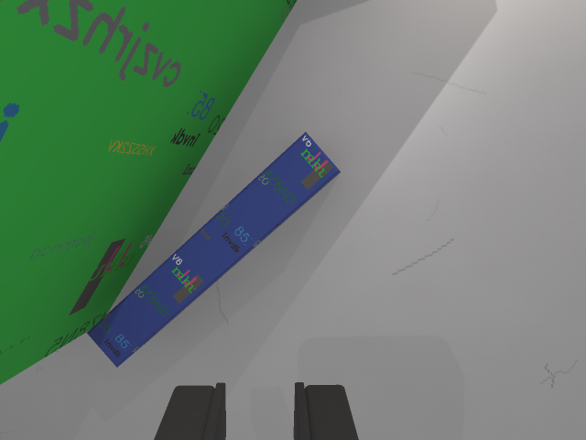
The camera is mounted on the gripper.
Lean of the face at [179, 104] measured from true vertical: 0°
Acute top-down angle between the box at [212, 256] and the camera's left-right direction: 42°
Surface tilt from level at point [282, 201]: 0°
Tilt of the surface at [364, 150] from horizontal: 0°
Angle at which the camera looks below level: 80°
